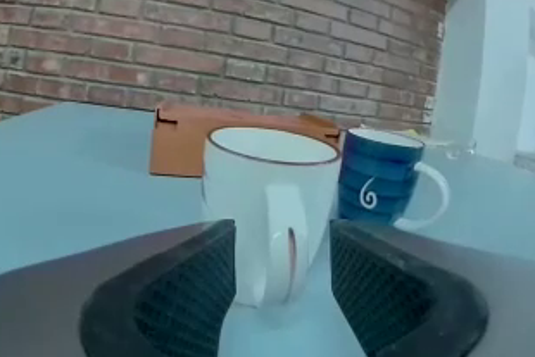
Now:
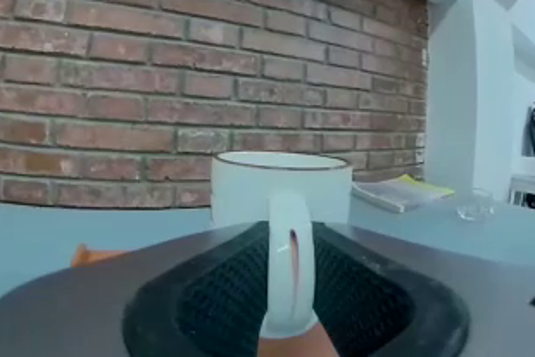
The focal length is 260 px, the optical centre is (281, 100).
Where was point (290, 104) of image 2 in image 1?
[315, 51]
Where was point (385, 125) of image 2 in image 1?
[396, 82]
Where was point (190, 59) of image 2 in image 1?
[241, 8]
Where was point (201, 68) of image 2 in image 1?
[248, 15]
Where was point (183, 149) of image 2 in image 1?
[230, 74]
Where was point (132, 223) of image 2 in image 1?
hidden
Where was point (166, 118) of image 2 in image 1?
[219, 49]
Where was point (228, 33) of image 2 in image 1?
out of view
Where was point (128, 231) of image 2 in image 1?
hidden
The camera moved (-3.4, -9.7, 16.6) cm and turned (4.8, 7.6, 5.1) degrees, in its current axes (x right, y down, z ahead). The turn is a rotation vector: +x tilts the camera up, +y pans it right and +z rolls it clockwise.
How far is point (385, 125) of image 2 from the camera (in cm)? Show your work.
Same point in image 1: (396, 82)
Lens distortion: too large to triangulate
Depth ≈ 78.1 cm
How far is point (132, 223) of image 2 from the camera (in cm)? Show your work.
Same point in image 1: hidden, so can't triangulate
Depth ≈ 40.6 cm
